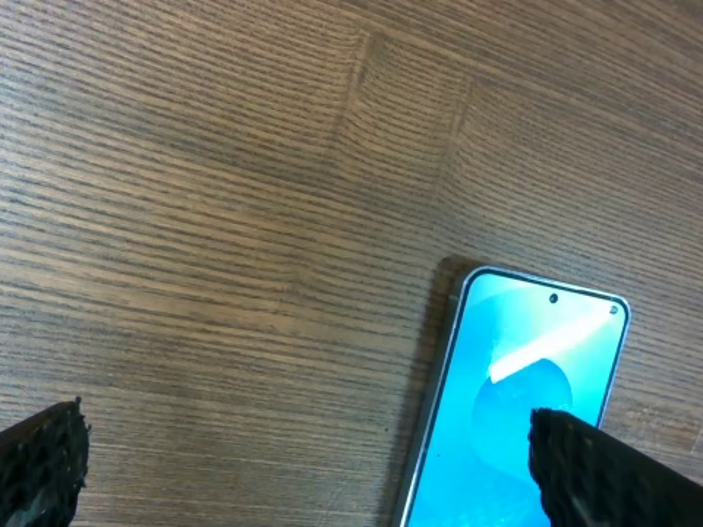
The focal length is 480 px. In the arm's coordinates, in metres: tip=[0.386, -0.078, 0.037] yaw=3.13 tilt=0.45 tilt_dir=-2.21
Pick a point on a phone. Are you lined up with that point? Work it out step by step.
Phone: pixel (532, 338)
Spot straight below the gripper: (268, 361)
Gap right in the image ≈ 0.088 m
Gap up in the image ≈ 0.003 m
Image right, in the arm's axes = (cos(yaw), sin(yaw)) = (cos(3.13), sin(3.13)) = (-1.000, 0.012)
Image up, in the arm's axes = (-sin(yaw), cos(yaw)) = (-0.012, -1.000)
Move = gap right × image right + gap up × image up = 0.088 × (-1.000, 0.012) + 0.003 × (-0.012, -1.000) = (-0.088, -0.002) m
New position = tip + move = (0.386, -0.078) + (-0.088, -0.002) = (0.298, -0.080) m
Distance to move = √((-0.088)² + (-0.002)²) = 0.088 m
Lined up (within 0.02 m)? 0.088 ≥ 0.02, so no
